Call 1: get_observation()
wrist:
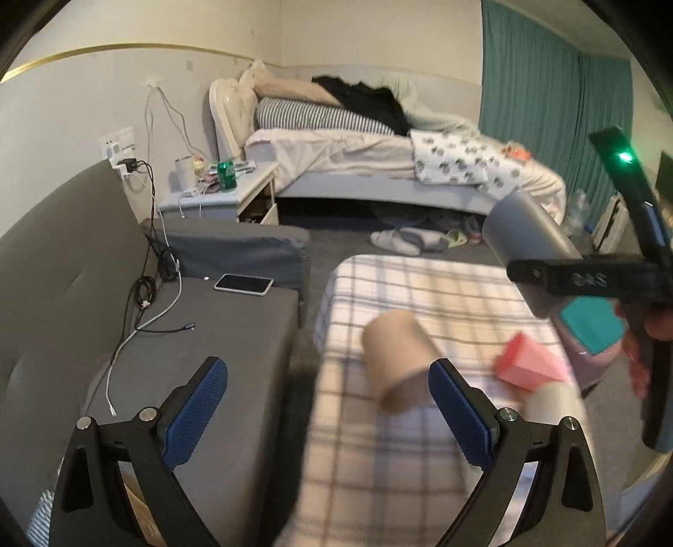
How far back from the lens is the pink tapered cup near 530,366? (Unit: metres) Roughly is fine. 0.23
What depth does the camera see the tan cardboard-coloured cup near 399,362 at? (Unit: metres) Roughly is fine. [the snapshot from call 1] 0.22
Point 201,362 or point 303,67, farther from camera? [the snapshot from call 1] point 303,67
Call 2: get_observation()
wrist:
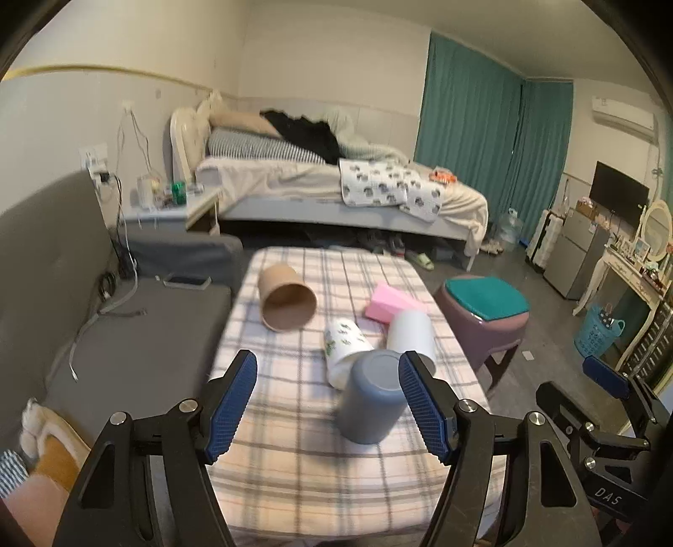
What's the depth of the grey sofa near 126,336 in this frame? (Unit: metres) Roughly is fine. 0.56
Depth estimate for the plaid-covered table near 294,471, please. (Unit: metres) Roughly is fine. 0.22
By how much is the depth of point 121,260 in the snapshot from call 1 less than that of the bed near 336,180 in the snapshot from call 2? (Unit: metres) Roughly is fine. 0.90
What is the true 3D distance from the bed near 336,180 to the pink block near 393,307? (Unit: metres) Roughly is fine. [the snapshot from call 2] 1.24
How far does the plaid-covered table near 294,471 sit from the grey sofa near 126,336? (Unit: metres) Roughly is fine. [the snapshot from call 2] 0.63
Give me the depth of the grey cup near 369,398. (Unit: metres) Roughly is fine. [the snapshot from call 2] 0.21
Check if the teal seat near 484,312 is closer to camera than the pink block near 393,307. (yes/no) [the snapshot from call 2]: No.
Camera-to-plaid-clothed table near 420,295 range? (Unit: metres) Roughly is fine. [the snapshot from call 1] 0.40
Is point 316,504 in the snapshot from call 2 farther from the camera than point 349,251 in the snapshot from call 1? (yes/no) No.
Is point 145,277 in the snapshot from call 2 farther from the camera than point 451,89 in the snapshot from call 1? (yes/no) No.
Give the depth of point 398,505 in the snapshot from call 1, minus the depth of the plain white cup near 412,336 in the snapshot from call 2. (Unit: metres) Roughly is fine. -0.15
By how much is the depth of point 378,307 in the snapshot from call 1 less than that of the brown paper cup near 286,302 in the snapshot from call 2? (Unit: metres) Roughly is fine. 0.08
